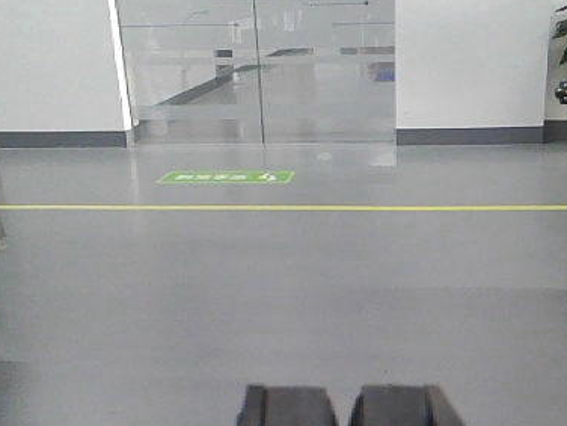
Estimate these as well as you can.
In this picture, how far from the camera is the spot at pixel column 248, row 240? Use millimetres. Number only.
3018
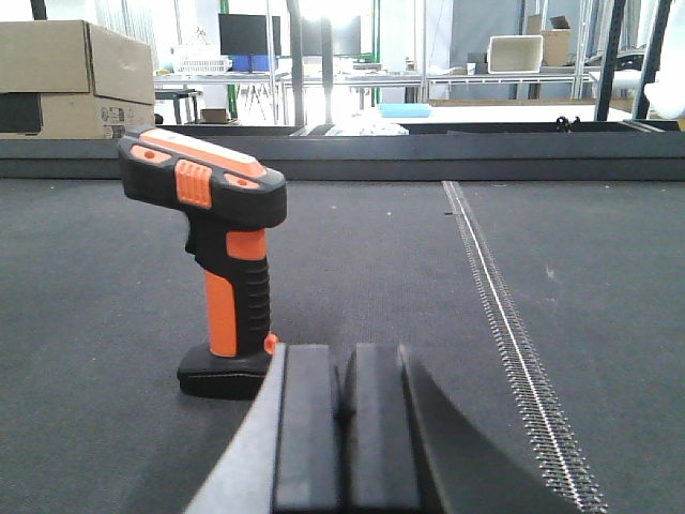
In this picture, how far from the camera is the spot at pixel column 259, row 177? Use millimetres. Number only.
340
